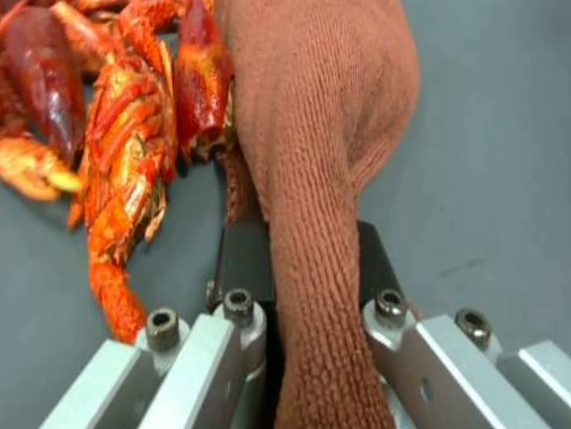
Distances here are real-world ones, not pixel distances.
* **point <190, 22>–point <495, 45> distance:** 194 millimeters
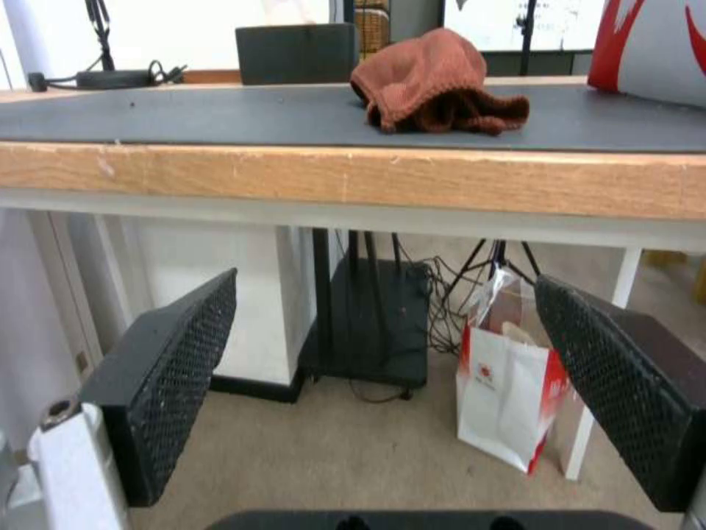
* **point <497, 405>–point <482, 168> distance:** 902 millimeters
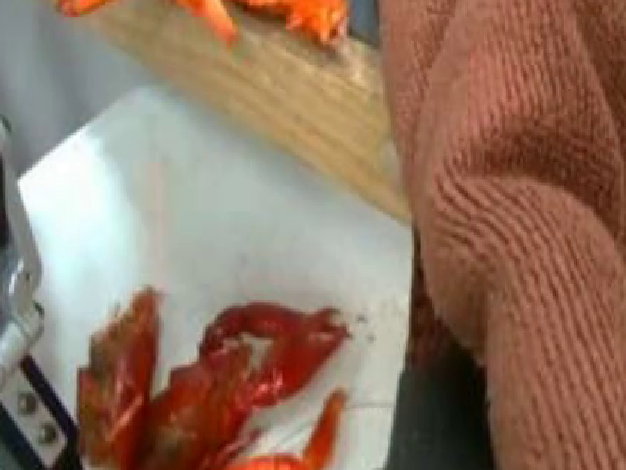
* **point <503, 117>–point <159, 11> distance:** 124 millimeters
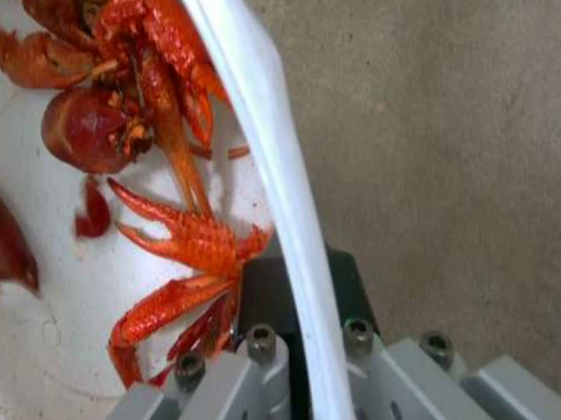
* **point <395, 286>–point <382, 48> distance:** 354 millimeters
